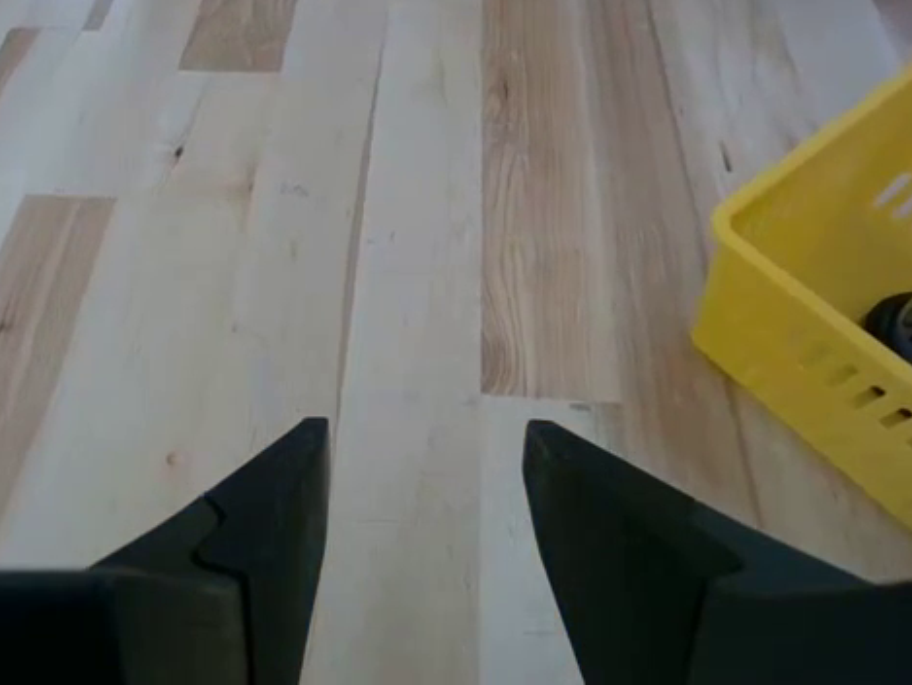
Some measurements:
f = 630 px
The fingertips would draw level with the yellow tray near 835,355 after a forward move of 0.043m.
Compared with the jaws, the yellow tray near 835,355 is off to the right.
